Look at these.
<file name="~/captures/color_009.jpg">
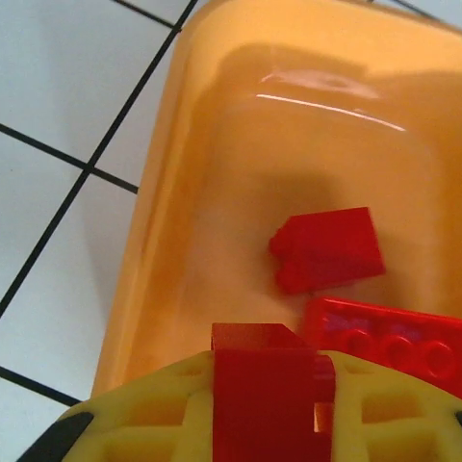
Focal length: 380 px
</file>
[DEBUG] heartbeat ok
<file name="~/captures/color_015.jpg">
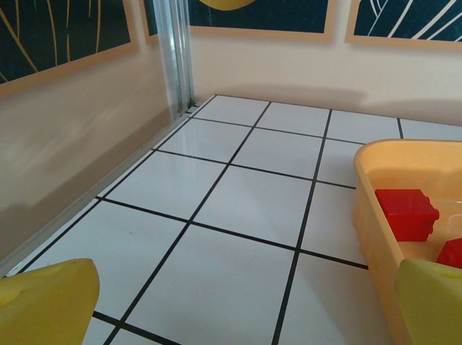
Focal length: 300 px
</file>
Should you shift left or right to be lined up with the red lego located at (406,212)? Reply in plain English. For alignment with the red lego located at (406,212), the direction of travel is right.
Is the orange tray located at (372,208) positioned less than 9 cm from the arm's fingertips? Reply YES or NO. NO
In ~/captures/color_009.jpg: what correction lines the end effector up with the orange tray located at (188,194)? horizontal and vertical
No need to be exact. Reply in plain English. Before approaching the orange tray located at (188,194), the arm must first move 3 cm to the left and 1 cm up.
